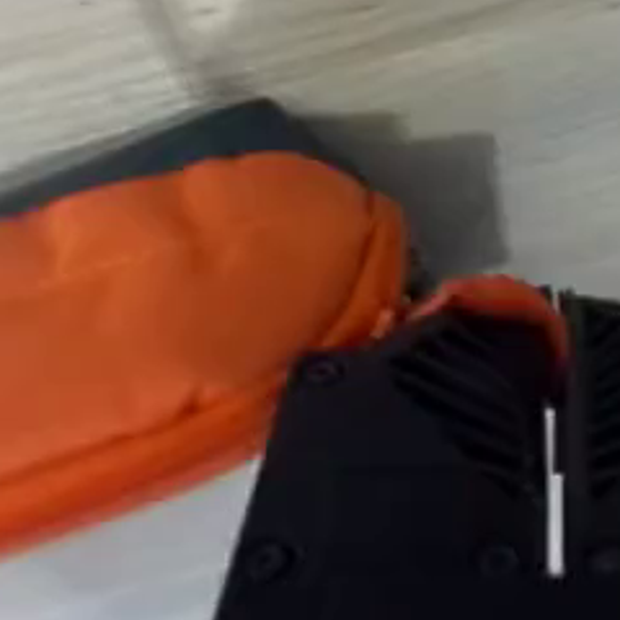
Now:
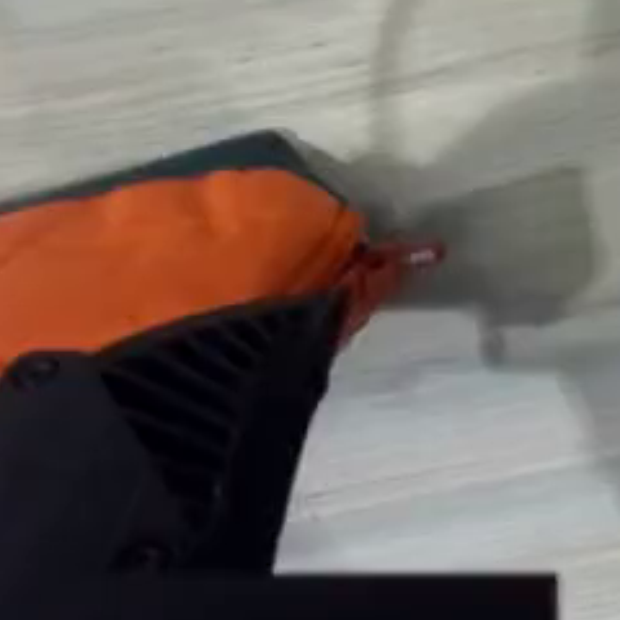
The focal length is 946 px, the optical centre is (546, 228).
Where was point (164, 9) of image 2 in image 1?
out of view
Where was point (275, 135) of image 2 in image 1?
[261, 110]
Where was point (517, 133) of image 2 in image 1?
[584, 87]
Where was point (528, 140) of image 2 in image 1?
[597, 96]
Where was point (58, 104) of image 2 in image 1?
out of view
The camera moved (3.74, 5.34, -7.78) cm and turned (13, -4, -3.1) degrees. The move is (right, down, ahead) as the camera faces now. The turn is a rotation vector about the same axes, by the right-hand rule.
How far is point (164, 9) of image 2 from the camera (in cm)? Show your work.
In image 1: out of view, so can't triangulate
Depth ≈ 31.3 cm
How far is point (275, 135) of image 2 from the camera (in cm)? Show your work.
In image 1: (261, 110)
Lens distortion: small
Corrected for the turn = (261, 110) rotated by (-13, 4, 3.1) degrees = (334, 313)
Disparity in y = 313 - 135 = 178 px
Pixels from centre = 313 - 228 = 85 px
Depth = (focal length · move down - pixels from centre · move ahead) / disparity = (946 · 5.34 - 85 · (-7.78)) / 178 = (5051.64 - (-661.3)) / 178 = 5712.94 / 178 = 32.1 cm
